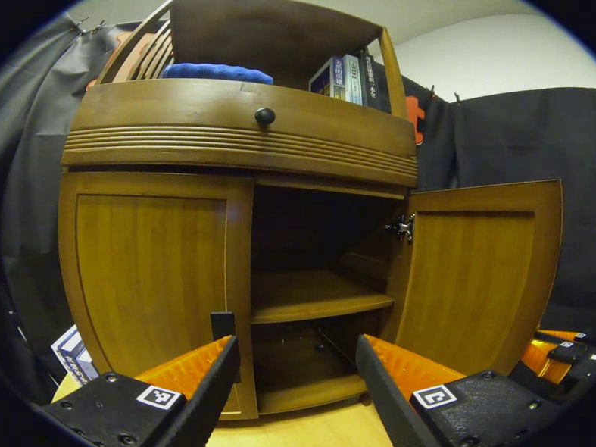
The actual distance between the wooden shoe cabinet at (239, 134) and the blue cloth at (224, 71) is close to 15.6 cm.
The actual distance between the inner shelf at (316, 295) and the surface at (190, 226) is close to 25.7 cm.
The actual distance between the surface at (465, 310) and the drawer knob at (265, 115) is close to 40.2 cm.
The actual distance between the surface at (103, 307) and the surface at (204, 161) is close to 27.4 cm.
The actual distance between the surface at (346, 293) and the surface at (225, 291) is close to 23.2 cm.
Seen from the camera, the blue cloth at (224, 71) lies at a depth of 30.4 cm.
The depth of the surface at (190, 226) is 27.8 cm.
